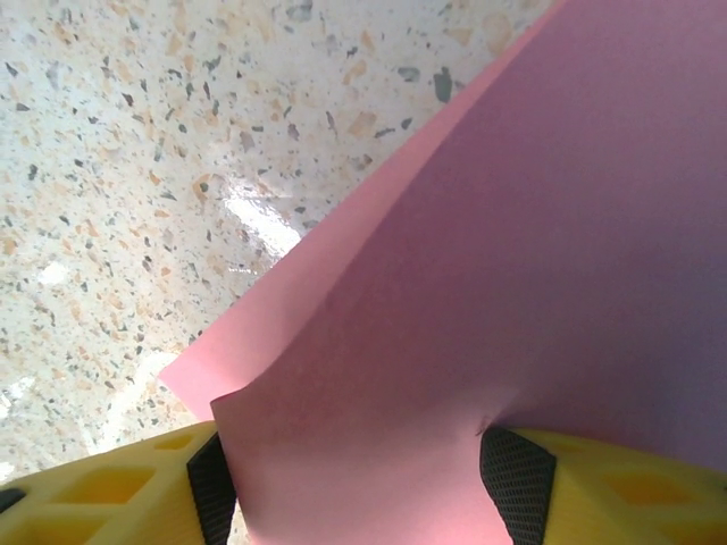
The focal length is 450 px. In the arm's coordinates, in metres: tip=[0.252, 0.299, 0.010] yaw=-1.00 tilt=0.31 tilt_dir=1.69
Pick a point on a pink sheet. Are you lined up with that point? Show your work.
Pink sheet: pixel (524, 273)
Going straight down, the gripper lands at: (372, 441)
Gap right in the image: about 0.026 m
Gap up in the image: about 0.039 m
Image right, in the arm's axes = (cos(yaw), sin(yaw)) = (cos(-1.00), sin(-1.00)) = (0.540, -0.841)
Image up, in the arm's axes = (-sin(yaw), cos(yaw)) = (0.841, 0.540)
Move = gap right * image right + gap up * image up = 0.026 * (0.540, -0.841) + 0.039 * (0.841, 0.540) = (0.047, -0.001) m
Goal = tip + move = (0.252, 0.299) + (0.047, -0.001) = (0.299, 0.298) m
Length of the move = sqrt(0.047^2 + (-0.001)^2) = 0.047 m
Lined up (within 0.02 m)? 0.047 >= 0.02, so no
